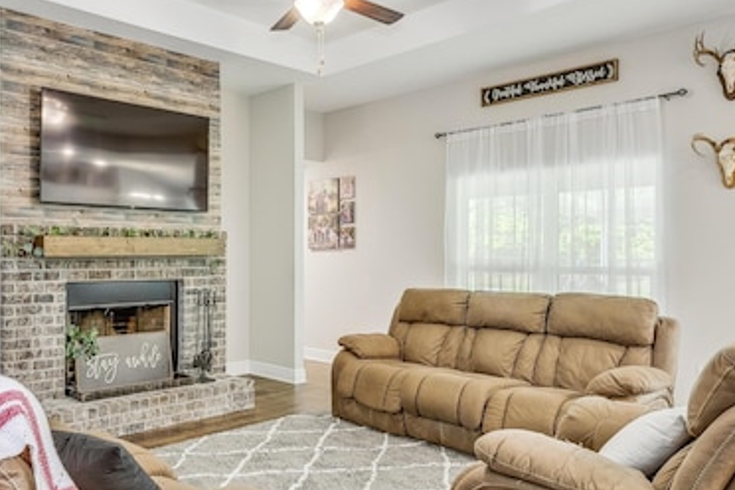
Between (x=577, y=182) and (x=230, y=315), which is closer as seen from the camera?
(x=577, y=182)

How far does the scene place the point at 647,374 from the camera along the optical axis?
353 centimetres

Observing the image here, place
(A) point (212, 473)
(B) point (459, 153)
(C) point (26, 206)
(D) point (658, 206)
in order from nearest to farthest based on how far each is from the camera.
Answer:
(A) point (212, 473) < (C) point (26, 206) < (D) point (658, 206) < (B) point (459, 153)

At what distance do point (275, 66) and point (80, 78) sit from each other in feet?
5.46

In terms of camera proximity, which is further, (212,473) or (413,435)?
(413,435)

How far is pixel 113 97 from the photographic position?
4640 millimetres

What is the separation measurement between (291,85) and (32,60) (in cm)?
243

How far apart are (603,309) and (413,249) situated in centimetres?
252

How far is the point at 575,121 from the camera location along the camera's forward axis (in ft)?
17.4

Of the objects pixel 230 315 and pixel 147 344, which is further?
pixel 230 315

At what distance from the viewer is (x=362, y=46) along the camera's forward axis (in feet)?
18.0

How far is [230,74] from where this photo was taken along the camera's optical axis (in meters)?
5.61

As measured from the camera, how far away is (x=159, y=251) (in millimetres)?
4755

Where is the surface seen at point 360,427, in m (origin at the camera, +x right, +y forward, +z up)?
(-0.06, 4.45, -1.27)

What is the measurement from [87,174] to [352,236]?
317 cm

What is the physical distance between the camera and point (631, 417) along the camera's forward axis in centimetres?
298

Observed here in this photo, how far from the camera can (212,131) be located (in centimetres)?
538

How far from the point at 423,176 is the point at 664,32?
2296 millimetres

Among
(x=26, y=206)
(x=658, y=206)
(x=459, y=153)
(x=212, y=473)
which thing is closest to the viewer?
(x=212, y=473)

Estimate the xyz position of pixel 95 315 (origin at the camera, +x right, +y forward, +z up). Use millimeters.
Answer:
(-2041, 4582, -526)

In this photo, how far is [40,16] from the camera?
416 cm

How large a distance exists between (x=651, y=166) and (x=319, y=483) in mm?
3352

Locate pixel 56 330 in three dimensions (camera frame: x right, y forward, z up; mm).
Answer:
(-2168, 4219, -599)
